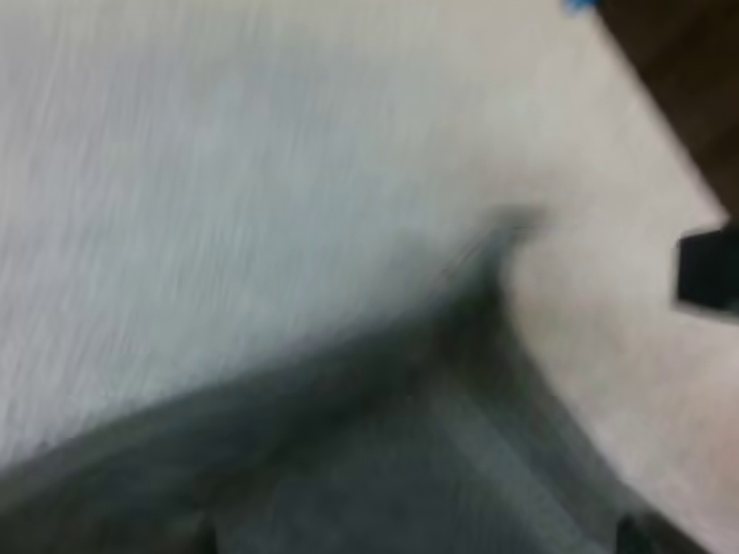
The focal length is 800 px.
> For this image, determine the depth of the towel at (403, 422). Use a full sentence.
Looking through the camera, the towel at (403, 422) is about 0.26 m away.
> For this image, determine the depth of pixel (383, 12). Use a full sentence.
Looking through the camera, pixel (383, 12) is about 0.38 m away.
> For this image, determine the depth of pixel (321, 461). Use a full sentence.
Looking through the camera, pixel (321, 461) is about 0.24 m away.
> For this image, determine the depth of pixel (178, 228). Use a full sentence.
Looking through the camera, pixel (178, 228) is about 0.25 m away.
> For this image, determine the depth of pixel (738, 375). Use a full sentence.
Looking through the camera, pixel (738, 375) is about 0.42 m away.
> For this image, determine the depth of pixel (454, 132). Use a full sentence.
Looking through the camera, pixel (454, 132) is about 0.37 m away.
